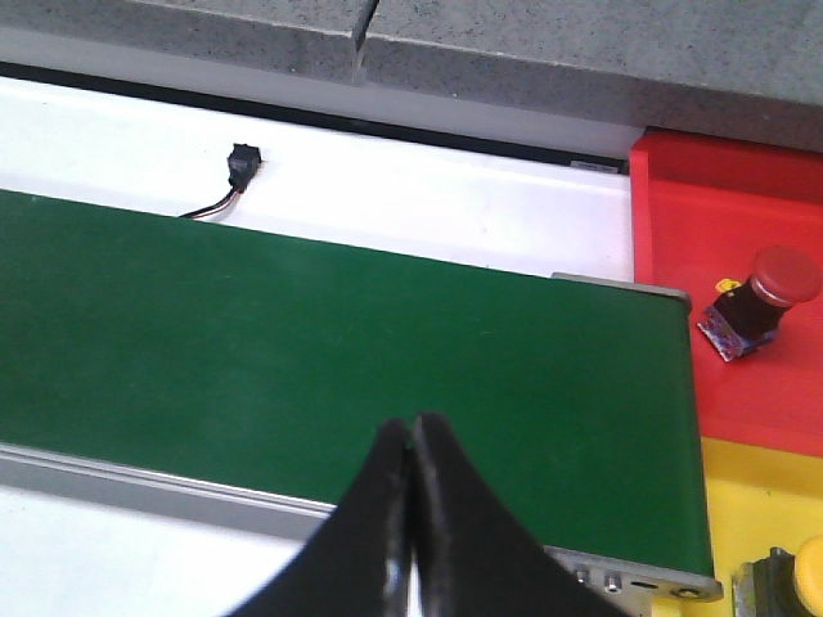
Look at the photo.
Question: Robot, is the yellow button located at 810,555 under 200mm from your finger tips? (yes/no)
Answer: No.

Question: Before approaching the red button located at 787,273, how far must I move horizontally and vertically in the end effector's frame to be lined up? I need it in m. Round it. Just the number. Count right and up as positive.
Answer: (+0.21, -0.05)

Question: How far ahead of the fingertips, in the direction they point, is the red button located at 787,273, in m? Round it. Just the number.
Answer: 0.25

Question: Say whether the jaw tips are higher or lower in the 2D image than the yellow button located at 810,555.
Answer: Higher.

